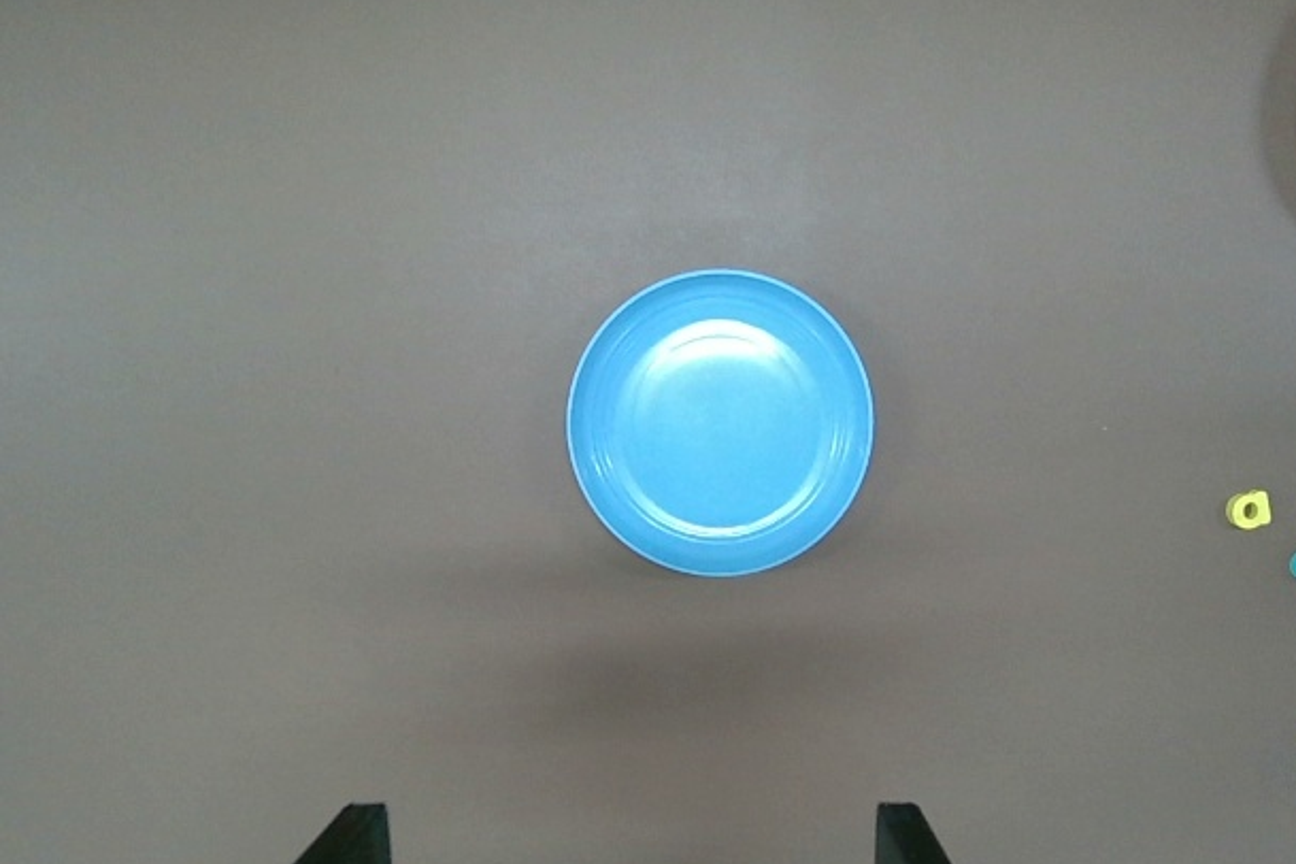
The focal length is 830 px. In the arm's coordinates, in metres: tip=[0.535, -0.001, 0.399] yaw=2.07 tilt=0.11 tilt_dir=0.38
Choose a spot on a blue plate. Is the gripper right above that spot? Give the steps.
Blue plate: pixel (720, 413)
Where the gripper would land: (679, 485)
Offset right in the picture: about 0.028 m
Offset up in the picture: about 0.046 m
Picture right, in the arm's axes = (cos(yaw), sin(yaw)) = (cos(2.07), sin(2.07)) = (-0.479, 0.878)
Picture up, in the arm's axes = (-sin(yaw), cos(yaw)) = (-0.878, -0.479)
Move = offset right * picture right + offset up * picture up = 0.028 * (-0.479, 0.878) + 0.046 * (-0.878, -0.479) = (-0.054, 0.003) m
Goal = tip + move = (0.535, -0.001) + (-0.054, 0.003) = (0.481, 0.002) m
Length of the move = sqrt((-0.054)^2 + 0.003^2) = 0.054 m
Lined up (within 0.02 m)? 0.054 >= 0.02, so no
